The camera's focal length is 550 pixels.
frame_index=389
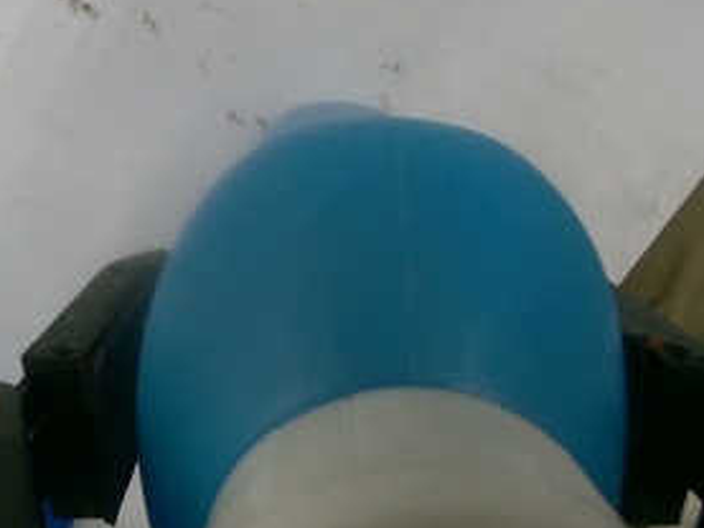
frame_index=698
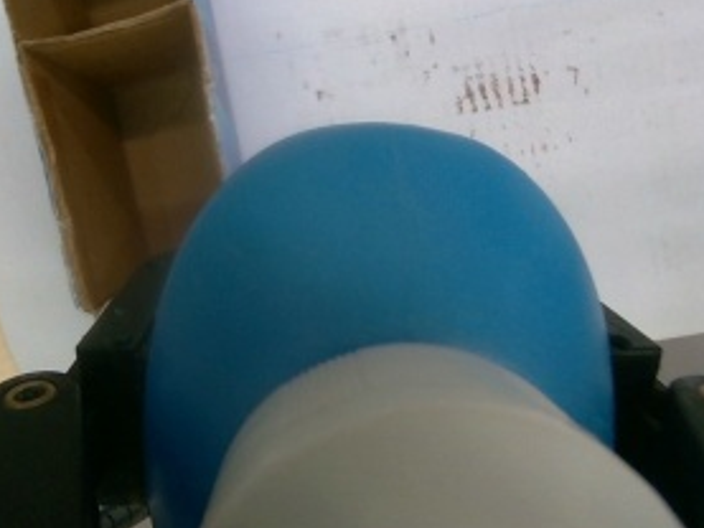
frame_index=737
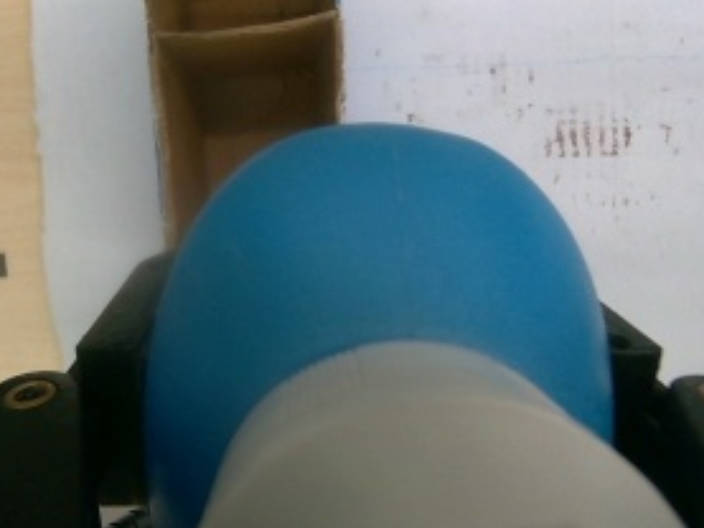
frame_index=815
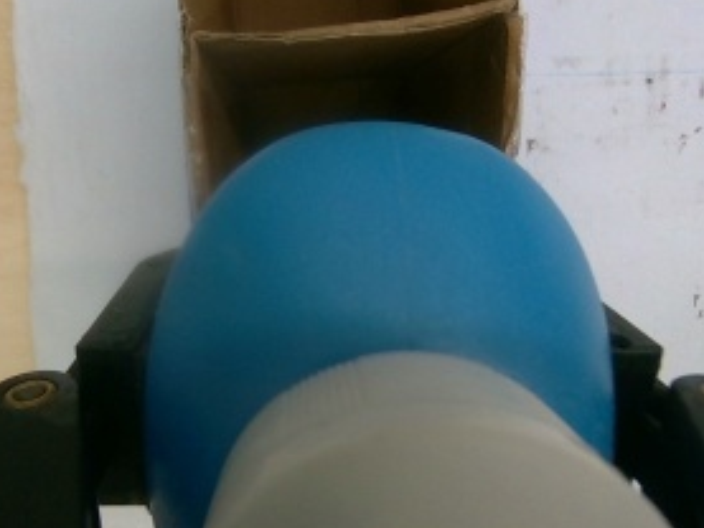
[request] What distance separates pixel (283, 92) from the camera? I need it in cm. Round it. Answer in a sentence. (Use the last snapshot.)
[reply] The distance between the camera and pixel (283, 92) comes out to 31 centimeters.
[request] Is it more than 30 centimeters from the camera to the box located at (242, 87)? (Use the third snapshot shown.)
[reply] yes
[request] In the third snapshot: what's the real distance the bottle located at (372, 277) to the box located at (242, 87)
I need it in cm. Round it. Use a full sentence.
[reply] A straight line from the bottle located at (372, 277) to the box located at (242, 87) would be 40 centimeters long.
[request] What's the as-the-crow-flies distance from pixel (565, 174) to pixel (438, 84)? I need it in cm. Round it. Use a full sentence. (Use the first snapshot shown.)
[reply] The direct distance between pixel (565, 174) and pixel (438, 84) works out to 6 centimeters.
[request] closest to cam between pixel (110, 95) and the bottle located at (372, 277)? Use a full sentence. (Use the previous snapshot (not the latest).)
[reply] Of the two, pixel (110, 95) and the bottle located at (372, 277), the one nearest the camera is the bottle located at (372, 277).
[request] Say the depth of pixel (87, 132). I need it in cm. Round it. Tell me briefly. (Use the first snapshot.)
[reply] The distance from the camera to pixel (87, 132) is 21 centimeters.
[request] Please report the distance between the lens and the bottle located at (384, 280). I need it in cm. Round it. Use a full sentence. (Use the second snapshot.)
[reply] The distance between the lens and the bottle located at (384, 280) is 7 centimeters.
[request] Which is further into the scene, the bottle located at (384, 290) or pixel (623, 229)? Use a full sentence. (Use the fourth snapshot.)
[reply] Depth comparison of the bottle located at (384, 290) and pixel (623, 229): the farther is pixel (623, 229).
